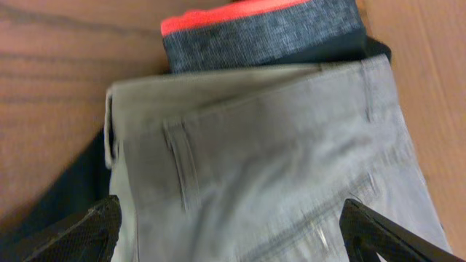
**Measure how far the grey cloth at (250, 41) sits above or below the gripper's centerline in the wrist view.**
5.9cm up relative to the gripper axis.

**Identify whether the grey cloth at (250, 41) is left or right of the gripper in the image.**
Easy: right.

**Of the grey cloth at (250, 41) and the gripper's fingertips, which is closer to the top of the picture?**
The grey cloth at (250, 41) is nearer the top of the picture than the gripper's fingertips.

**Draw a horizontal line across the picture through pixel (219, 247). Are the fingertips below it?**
No.

